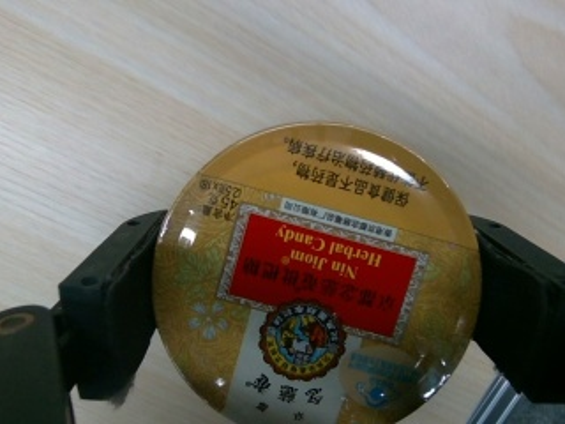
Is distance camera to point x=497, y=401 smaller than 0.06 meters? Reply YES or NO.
NO
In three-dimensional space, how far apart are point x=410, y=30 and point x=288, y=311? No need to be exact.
0.09 meters
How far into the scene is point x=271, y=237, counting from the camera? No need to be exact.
0.07 meters
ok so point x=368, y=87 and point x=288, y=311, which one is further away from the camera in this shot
point x=368, y=87
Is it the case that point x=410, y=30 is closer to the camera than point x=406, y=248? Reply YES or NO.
NO
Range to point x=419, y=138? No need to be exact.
0.12 meters
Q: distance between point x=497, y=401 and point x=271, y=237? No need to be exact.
0.12 meters
